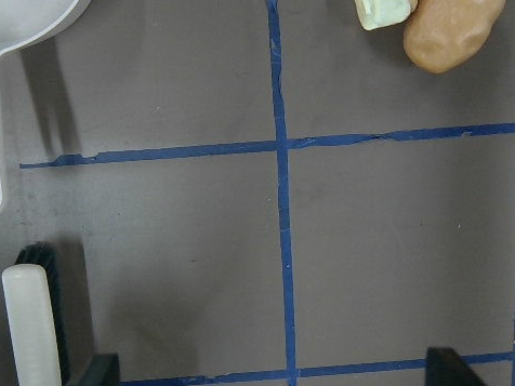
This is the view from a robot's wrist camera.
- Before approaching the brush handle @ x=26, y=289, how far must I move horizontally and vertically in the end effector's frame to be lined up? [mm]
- 193 mm to the left, 68 mm down
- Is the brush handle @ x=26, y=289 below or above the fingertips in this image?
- above
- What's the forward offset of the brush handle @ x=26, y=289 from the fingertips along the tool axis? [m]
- around 0.28 m
